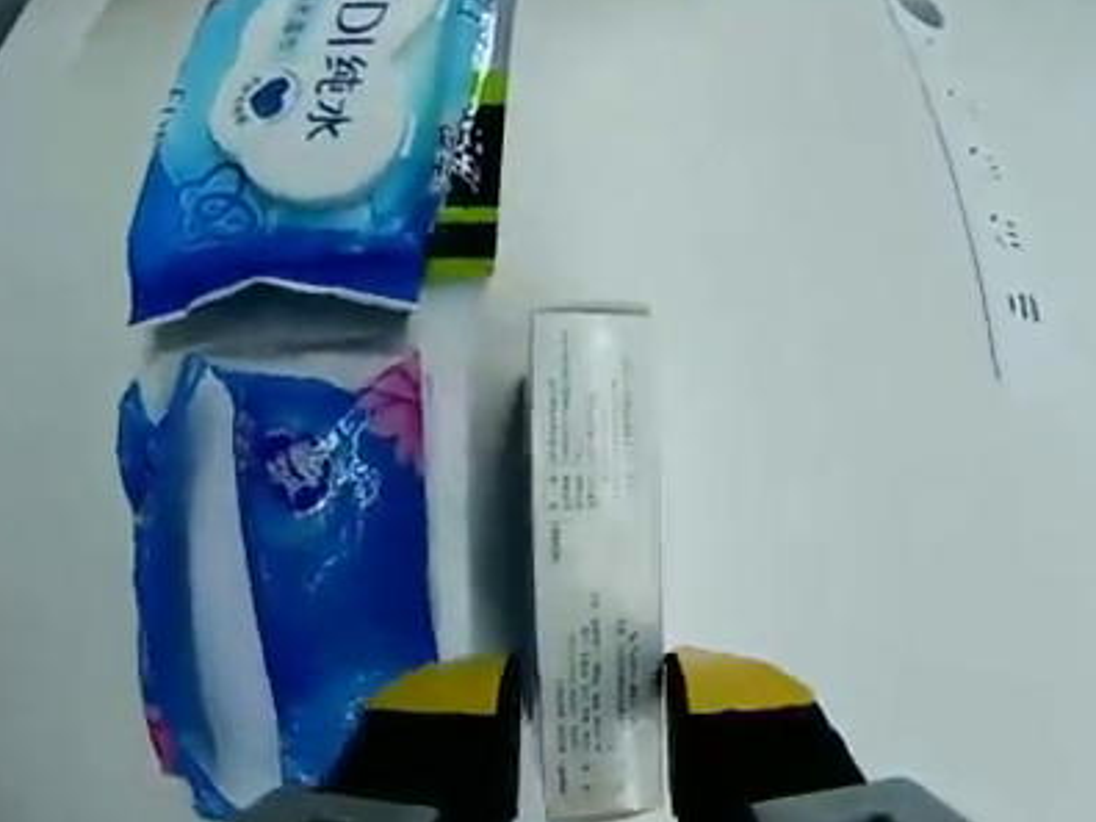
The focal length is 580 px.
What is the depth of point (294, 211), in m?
0.147
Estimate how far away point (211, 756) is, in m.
0.096
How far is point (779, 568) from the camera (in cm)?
18.8
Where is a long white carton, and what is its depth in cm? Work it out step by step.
Position in the image: (596, 549)
Edge pixels: (533, 566), (660, 564)
Span in pixels = sqrt((660 - 533)**2 + (566 - 564)**2) = 127 px
Physical span ~ 2.7 cm
Distance from the camera = focal length * physical span / span in pixels = 580 * 2.7 / 127 = 12.3 cm
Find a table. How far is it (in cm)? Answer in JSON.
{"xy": [864, 411], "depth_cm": 20.5}
